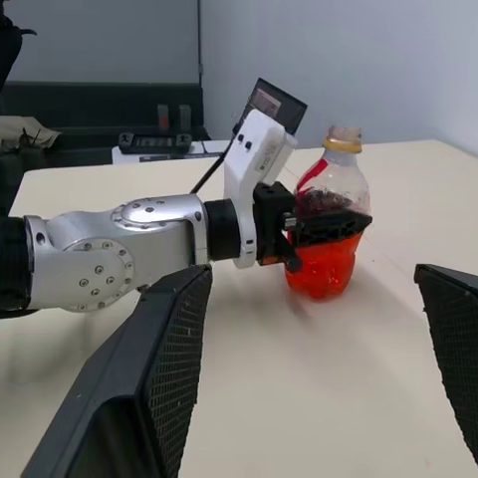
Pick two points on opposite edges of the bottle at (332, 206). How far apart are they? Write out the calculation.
True span: about 14.7 cm
Edge pixels: (320, 298), (344, 128)
Span in the image = sqrt((344 - 320)^2 + (298 - 128)^2) = 172 px
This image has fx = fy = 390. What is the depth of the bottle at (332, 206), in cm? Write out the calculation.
Depth = focal length * true span / span in the image = 390 * 14.7 / 172 = 33.3 cm
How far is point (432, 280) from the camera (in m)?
0.10
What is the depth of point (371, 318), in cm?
33.1
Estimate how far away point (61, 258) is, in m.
0.23
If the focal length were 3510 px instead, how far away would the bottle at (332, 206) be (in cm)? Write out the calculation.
Depth = focal length * true span / span in the image = 3510 * 14.7 / 172 = 300.0 cm
